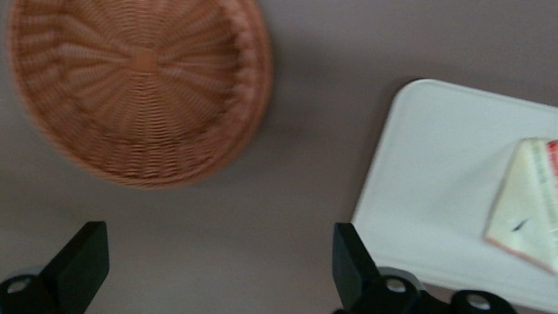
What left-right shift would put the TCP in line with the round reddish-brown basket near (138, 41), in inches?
4.7 in left
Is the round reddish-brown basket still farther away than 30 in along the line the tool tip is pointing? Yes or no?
no
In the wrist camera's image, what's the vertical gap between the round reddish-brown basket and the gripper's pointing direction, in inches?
3.1 in up
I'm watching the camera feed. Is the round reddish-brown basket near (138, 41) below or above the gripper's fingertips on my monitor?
above
